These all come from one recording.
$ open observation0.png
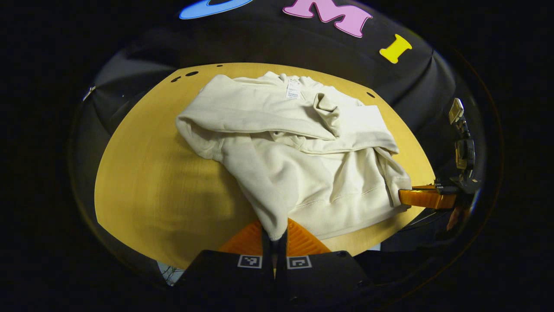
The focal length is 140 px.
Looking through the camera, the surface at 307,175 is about 18.5 centimetres away.
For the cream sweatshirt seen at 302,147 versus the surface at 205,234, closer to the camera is the surface at 205,234.
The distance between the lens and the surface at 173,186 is 16.1 centimetres.
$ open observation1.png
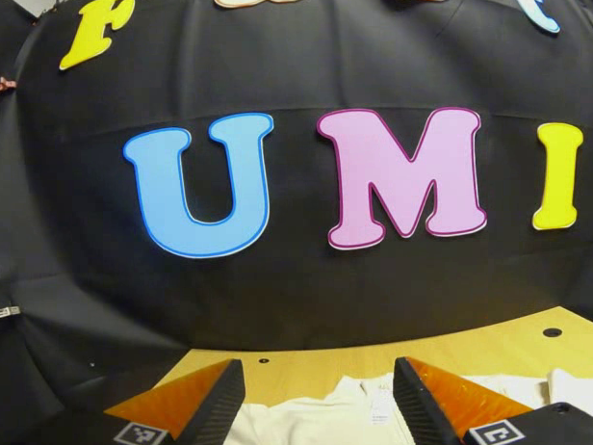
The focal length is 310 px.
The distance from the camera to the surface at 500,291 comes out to 61.6 centimetres.
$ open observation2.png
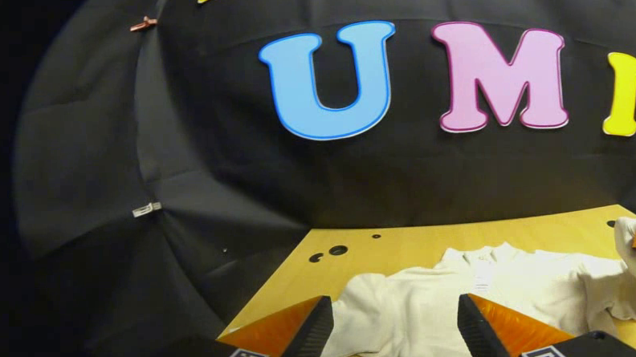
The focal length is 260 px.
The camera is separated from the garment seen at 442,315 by 33.0 centimetres.
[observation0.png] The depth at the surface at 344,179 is 19.2 centimetres.
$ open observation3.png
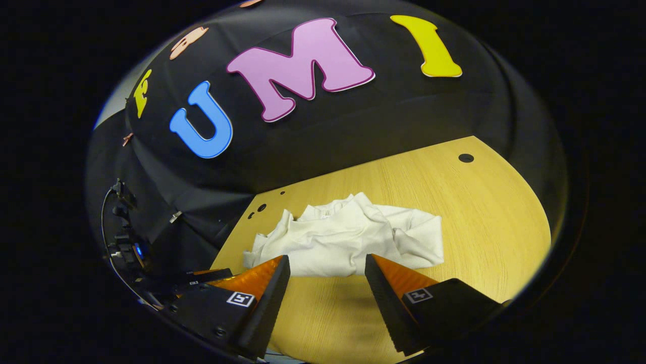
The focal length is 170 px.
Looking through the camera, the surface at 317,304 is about 25.3 centimetres away.
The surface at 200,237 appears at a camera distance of 75.9 centimetres.
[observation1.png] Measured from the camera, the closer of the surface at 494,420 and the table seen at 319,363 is the surface at 494,420.
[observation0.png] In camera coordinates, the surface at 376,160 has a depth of 21.6 centimetres.
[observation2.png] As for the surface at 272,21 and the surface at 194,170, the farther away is the surface at 194,170.
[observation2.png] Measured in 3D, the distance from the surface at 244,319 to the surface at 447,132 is 66.5 centimetres.
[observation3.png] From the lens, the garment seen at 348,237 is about 36.1 centimetres away.
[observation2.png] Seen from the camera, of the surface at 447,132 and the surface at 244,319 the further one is the surface at 447,132.
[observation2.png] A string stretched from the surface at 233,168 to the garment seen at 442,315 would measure 69.3 centimetres.
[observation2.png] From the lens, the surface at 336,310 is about 44.3 centimetres away.
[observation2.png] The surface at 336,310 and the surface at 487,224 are 49.3 centimetres apart.
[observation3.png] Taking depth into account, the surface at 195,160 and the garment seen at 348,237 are 76.4 centimetres apart.
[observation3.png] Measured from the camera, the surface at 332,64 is 30.8 centimetres away.
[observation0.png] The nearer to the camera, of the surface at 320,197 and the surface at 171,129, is the surface at 320,197.
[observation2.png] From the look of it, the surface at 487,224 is 59.7 centimetres from the camera.
